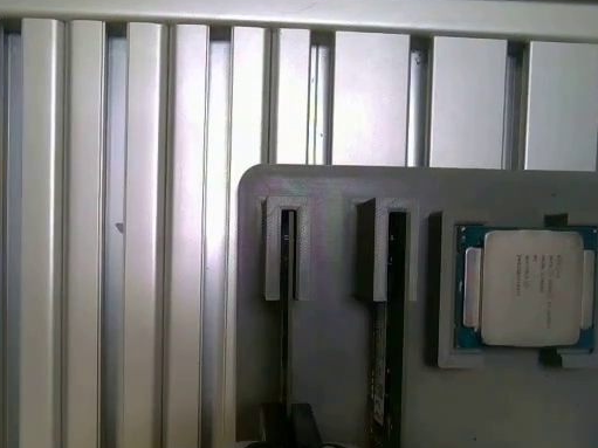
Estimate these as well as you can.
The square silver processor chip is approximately 4 centimetres in width.
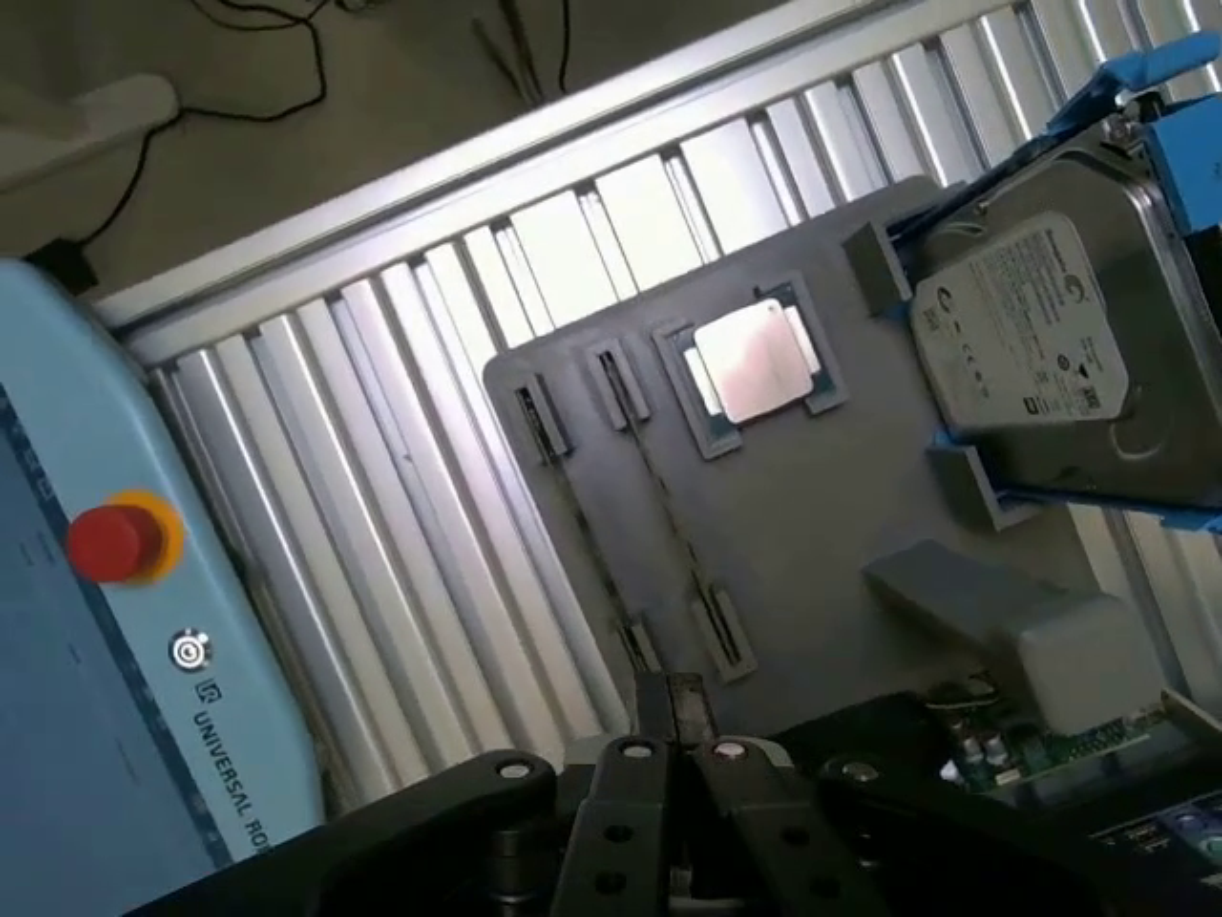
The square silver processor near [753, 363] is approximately 5 centimetres in width.
